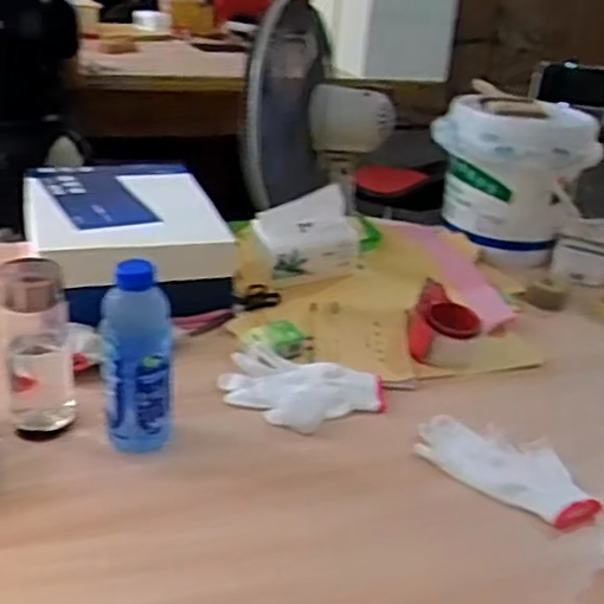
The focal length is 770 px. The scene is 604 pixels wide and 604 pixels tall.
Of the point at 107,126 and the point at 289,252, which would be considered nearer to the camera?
the point at 289,252

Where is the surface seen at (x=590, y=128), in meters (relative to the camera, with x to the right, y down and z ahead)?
(0.497, -0.299, 1.319)

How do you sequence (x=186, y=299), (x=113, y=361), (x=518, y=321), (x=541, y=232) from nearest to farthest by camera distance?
(x=113, y=361) < (x=186, y=299) < (x=518, y=321) < (x=541, y=232)

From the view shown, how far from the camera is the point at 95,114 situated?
244.6cm

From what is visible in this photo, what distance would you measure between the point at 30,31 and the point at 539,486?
1.867 metres

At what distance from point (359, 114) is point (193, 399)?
0.782 m

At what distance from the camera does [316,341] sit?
1063 mm

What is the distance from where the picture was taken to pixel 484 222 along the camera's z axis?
4.446ft

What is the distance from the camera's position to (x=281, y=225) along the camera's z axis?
1152 mm

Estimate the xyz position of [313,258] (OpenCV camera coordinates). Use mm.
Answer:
(17, -65, 1150)

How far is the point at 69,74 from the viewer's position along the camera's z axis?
7.549 ft

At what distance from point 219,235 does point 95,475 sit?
421mm

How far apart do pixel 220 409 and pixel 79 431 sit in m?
0.159

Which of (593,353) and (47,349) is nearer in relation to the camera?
(47,349)

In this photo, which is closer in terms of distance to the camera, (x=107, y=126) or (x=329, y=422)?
(x=329, y=422)

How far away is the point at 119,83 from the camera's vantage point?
2390 mm

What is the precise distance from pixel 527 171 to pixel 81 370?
83.3 cm

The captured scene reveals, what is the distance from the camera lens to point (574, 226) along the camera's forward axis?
139.3 cm

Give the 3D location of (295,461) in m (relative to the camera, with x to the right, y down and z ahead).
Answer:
(-0.007, 0.171, 0.823)

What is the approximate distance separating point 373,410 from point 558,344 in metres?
0.313

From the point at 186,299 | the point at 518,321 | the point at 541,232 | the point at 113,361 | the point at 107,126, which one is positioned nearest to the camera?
the point at 113,361

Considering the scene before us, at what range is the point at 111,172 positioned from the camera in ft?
4.192

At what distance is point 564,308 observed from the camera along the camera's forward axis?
124.6 cm
